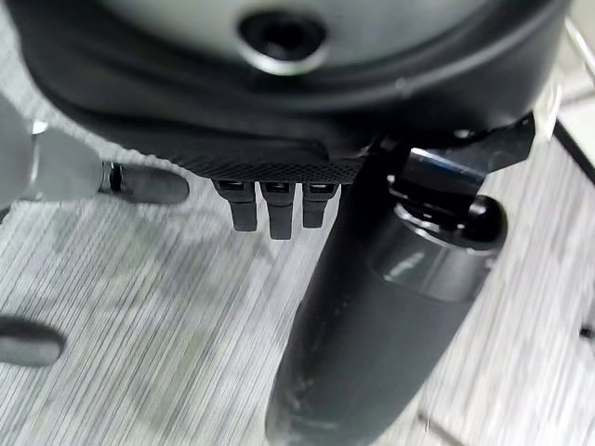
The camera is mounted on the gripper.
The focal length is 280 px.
Prompt: What is the distance between the camera and point (219,392)?
(A) 97 cm
(B) 252 cm
(C) 156 cm
(D) 60 cm
Response: (D)

Prompt: Is point (94,215) more distant from the camera than 40 cm?
(A) No
(B) Yes
Response: (B)

Prompt: How much distance separates the camera from point (567,291)?
(A) 344 cm
(B) 113 cm
(C) 197 cm
Response: (B)

Prompt: Measured from the camera, is point (138,340) farther than point (522,96)?
(A) No
(B) Yes
Response: (B)

Prompt: Would you say point (72,409) sits under 30 cm away from the camera?
(A) No
(B) Yes
Response: (A)

